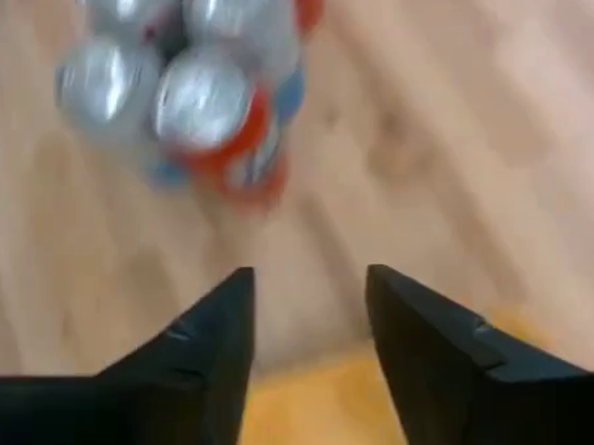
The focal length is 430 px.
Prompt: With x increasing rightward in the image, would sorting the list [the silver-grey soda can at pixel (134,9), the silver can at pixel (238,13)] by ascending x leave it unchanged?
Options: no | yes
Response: yes

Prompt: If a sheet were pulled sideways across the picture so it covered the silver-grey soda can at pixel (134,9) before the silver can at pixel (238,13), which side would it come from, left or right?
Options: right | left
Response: left

